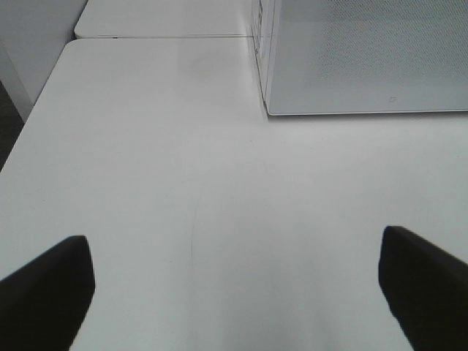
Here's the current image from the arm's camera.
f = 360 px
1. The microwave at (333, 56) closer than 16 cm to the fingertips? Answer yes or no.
No
